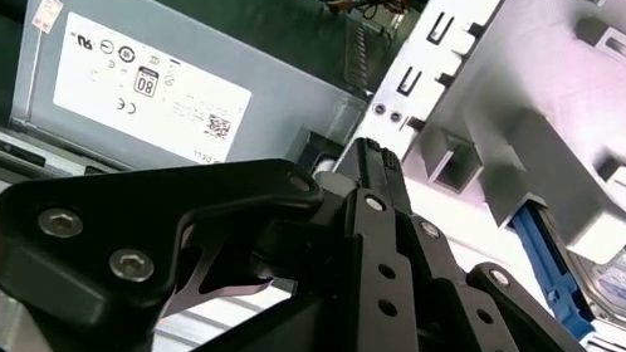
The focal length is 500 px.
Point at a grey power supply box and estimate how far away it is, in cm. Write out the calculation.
Position in the image: (167, 55)
Edges: (25, 30), (369, 81)
Size in the image = sqrt((369 - 25)^2 + (81 - 30)^2) = 348 px
Real size: about 14.5 cm
Distance = focal length * real size / size in the image = 500 * 14.5 / 348 = 20.8 cm
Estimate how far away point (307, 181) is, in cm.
11.8
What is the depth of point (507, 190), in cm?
38.5
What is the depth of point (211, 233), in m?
0.098
